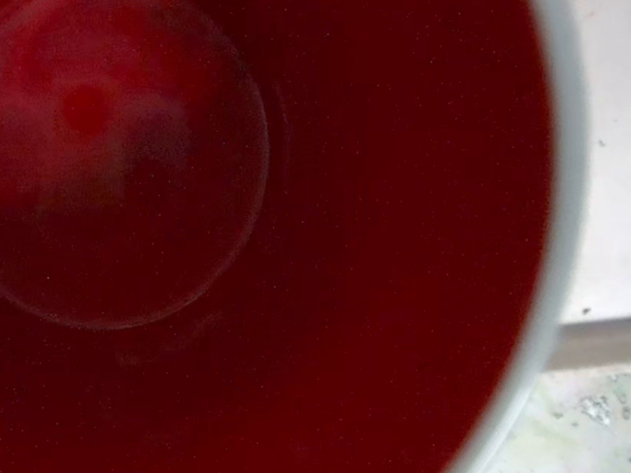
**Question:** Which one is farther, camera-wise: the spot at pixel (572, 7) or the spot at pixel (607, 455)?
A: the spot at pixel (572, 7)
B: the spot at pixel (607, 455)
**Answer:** B: the spot at pixel (607, 455)

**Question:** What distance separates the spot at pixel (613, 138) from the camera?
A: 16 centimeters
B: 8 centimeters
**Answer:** A: 16 centimeters

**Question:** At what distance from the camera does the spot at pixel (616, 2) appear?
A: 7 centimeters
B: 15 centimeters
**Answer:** B: 15 centimeters

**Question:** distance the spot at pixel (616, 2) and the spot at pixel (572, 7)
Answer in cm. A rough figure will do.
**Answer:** 1 centimeter

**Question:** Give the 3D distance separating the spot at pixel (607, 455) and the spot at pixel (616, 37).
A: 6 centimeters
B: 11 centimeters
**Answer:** B: 11 centimeters

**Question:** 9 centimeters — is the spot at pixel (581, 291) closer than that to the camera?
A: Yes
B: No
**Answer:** B: No

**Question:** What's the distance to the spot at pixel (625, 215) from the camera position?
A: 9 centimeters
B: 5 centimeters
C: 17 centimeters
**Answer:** C: 17 centimeters

